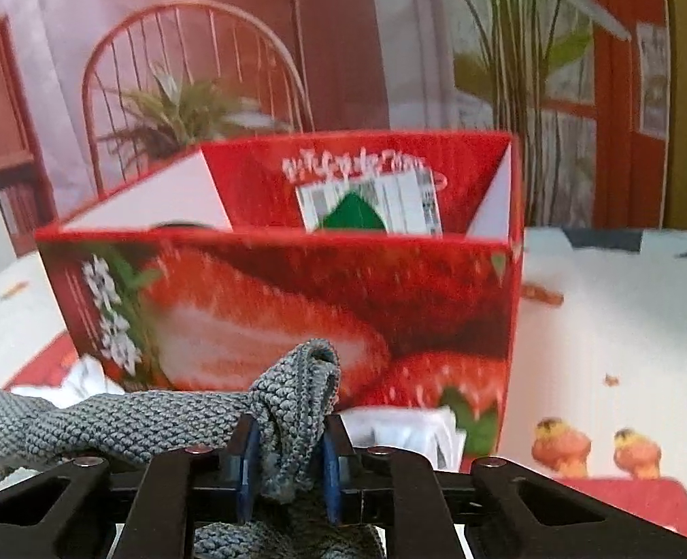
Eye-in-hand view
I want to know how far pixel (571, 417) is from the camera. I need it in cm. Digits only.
28.9

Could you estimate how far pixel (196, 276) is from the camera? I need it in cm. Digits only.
27.2

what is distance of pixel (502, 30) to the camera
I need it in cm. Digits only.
58.5

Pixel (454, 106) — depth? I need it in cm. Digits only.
65.5

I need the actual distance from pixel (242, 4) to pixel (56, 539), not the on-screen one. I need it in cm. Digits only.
74.0

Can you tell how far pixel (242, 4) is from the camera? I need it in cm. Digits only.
64.7

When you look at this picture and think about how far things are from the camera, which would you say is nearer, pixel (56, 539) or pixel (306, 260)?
pixel (56, 539)

